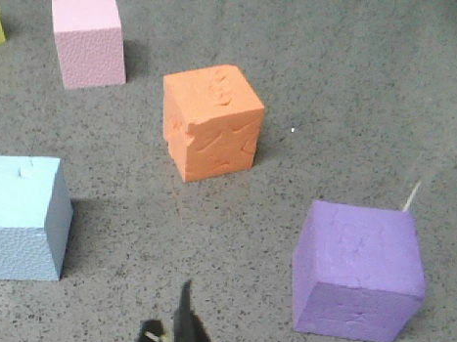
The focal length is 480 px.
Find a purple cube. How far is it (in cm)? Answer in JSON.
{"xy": [358, 280], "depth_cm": 25.9}
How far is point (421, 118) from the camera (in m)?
0.43
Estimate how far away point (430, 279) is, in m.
0.33
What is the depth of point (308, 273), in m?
0.28
